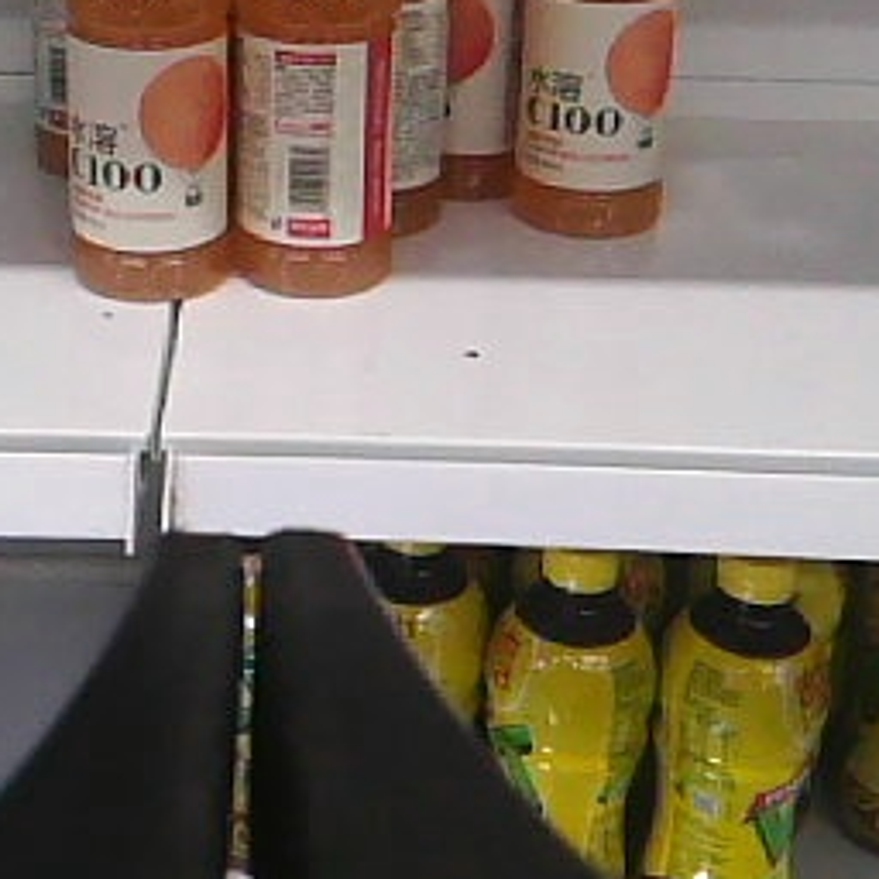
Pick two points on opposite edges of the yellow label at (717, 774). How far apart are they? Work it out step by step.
Actual size ≈ 5.3 cm
Edges: (663, 768), (800, 783)
Size in the image = √((800 − 663)² + (783 − 768)²) = 138 px
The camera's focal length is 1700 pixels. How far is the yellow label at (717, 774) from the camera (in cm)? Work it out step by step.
Depth = focal length × actual size / size in the image = 1700 × 5.3 / 138 = 65.3 cm
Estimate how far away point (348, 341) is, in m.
0.632
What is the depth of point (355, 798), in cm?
8.2
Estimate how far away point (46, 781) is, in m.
0.084
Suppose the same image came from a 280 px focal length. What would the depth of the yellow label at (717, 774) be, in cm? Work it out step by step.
Depth = focal length × actual size / size in the image = 280 × 5.3 / 138 = 10.8 cm
